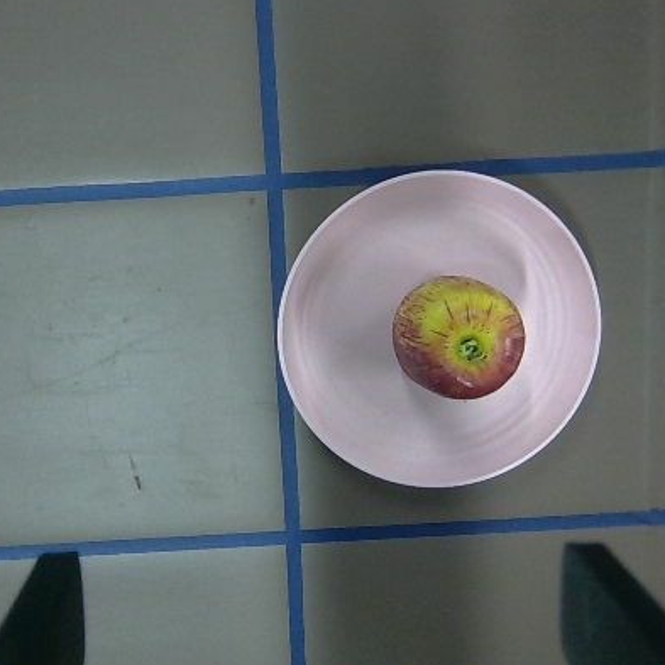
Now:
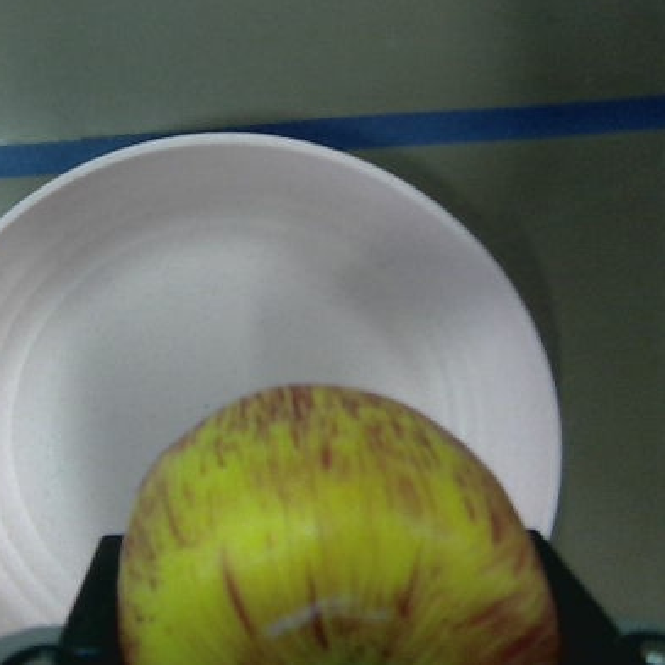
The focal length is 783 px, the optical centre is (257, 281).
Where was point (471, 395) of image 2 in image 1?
[553, 298]
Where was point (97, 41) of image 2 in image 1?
[372, 121]
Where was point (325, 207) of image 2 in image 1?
[485, 203]
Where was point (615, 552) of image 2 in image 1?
[624, 385]
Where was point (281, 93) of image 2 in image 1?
[462, 148]
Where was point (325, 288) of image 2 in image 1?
[481, 244]
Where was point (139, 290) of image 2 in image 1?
[388, 244]
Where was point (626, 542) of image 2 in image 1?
[630, 379]
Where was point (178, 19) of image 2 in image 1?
[413, 111]
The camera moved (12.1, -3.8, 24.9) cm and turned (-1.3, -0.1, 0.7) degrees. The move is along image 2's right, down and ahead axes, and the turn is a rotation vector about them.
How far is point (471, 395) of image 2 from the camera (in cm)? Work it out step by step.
In image 1: (553, 298)
Lens distortion: small
Corrected for the turn = (553, 298) rotated by (1.3, 0.1, -0.7) degrees = (555, 277)
Disparity in y = 277 − 395 = -118 px
Pixels from centre = 277 − 281 = -4 px
Depth = (focal length × move down − pixels from centre × move ahead) / disparity = (783 × (-3.8) − (-4) × 24.9) / (-118) = (-2975.4 − (-99.6)) / (-118) = -2875.8 / (-118) = 24.4 cm
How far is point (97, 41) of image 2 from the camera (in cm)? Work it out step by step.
In image 1: (372, 121)
Lens distortion: small
Corrected for the turn = (372, 121) rotated by (1.3, 0.1, -0.7) degrees = (372, 101)
Disparity in x = 372 − 97 = 275 px
Pixels from centre = 372 − 257 = 115 px
Depth = (focal length × move right − pixels from centre × move ahead) / disparity = (783 × 12.1 − 115 × 24.9) / 275 = (9474.3 − 2863.5) / 275 = 6610.8 / 275 = 24.0 cm
